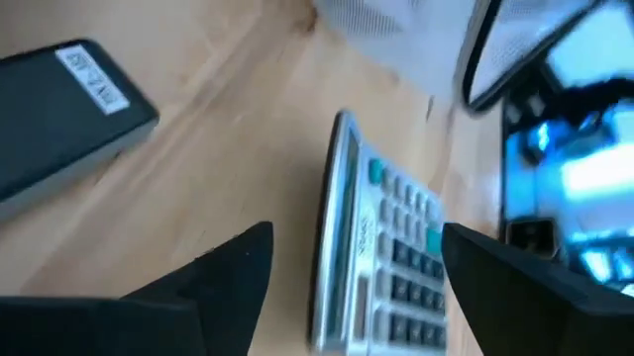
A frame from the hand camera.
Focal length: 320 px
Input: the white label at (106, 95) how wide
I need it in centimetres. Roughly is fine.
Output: 1 centimetre
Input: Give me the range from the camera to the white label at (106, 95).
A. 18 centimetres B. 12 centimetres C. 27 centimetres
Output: B
